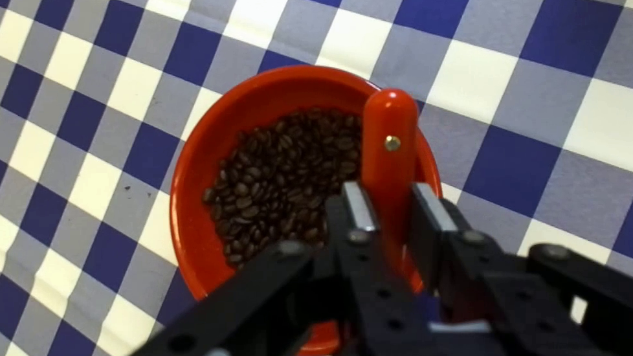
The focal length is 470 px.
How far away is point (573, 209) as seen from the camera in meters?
0.276

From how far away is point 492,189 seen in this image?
29.0cm

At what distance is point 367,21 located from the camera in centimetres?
32.4

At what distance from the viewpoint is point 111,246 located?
37.8cm

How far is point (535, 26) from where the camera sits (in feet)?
0.951

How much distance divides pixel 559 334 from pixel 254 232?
0.239m

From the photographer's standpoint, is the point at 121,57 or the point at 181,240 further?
the point at 121,57

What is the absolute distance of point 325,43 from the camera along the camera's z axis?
33.2 cm

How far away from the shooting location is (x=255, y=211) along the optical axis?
0.312 metres

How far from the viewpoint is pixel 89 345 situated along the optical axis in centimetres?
37.6

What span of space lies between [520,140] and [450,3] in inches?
3.89

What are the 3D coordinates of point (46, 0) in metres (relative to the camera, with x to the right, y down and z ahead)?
(-0.252, -0.166, 0.429)

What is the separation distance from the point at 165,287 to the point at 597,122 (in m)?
0.308

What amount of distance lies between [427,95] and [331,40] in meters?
0.079

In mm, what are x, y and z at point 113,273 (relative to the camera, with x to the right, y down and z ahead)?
(-162, 76, 375)

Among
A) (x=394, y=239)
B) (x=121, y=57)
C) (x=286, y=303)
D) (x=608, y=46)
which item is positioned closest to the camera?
(x=286, y=303)

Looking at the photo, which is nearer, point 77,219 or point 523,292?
point 523,292

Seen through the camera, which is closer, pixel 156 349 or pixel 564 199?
pixel 156 349

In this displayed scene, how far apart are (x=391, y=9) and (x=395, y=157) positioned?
196 millimetres

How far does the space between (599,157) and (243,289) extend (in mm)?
246

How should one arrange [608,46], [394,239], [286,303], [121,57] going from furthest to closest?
[121,57] → [608,46] → [394,239] → [286,303]

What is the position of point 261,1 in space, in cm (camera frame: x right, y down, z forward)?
(-4.1, -13.3, 35.2)

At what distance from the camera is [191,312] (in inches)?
3.77
